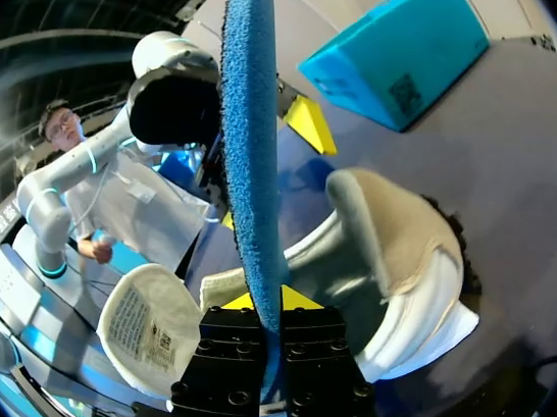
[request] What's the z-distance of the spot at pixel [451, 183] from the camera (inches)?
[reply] It's about 5.9 inches away.
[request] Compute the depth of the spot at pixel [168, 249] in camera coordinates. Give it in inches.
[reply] It's about 30.2 inches away.
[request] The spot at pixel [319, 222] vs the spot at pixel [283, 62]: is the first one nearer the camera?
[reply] yes
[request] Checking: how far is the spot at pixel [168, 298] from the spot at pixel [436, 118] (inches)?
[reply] Around 12.9 inches.
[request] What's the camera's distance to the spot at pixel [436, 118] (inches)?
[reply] Close to 7.9 inches.
